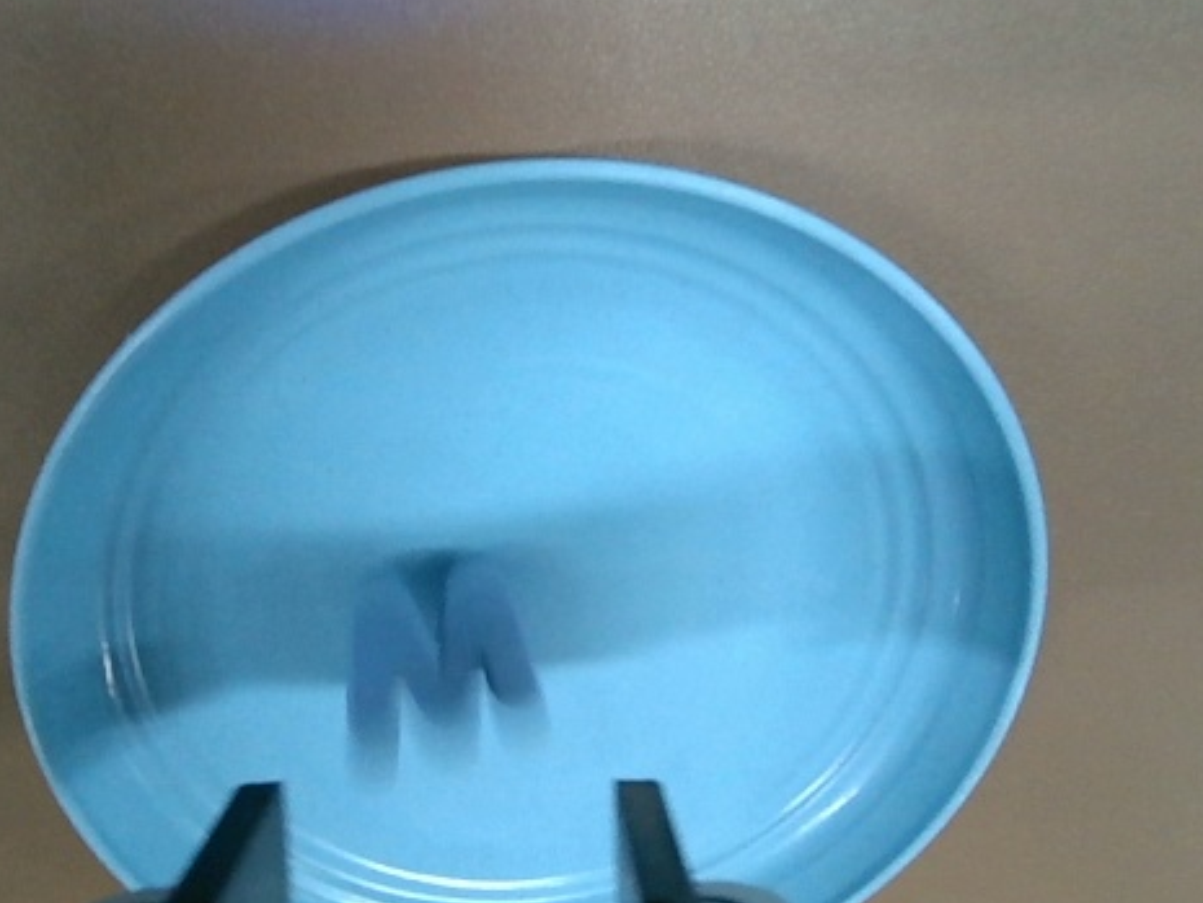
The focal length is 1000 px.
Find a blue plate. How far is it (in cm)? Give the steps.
Location: (795, 485)
Edges: (41, 768), (1009, 404)
Apparent span = sqrt((1009 - 41)^2 + (768 - 404)^2) = 1034 px
True span: about 19.2 cm
Distance from the camera = focal length * true span / apparent span = 1000 * 19.2 / 1034 = 18.6 cm
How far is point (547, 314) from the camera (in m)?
0.179
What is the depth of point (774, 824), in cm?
23.4
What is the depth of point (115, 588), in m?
0.189
